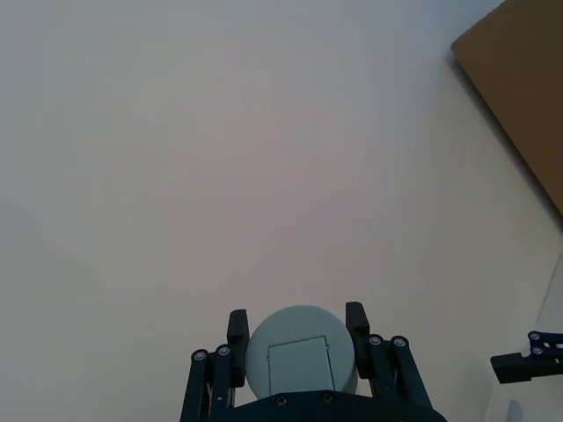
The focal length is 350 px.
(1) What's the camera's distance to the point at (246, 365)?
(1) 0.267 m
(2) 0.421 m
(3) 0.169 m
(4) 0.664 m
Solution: 3
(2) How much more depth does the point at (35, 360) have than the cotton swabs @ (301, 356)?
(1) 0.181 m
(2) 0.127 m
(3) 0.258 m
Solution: 2
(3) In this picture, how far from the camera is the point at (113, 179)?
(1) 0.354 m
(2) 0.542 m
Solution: 1
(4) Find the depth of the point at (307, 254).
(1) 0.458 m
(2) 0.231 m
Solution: 1
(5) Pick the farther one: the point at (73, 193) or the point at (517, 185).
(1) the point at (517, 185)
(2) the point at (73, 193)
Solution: 1
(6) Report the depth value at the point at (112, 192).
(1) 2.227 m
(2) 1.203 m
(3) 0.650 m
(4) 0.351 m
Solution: 4
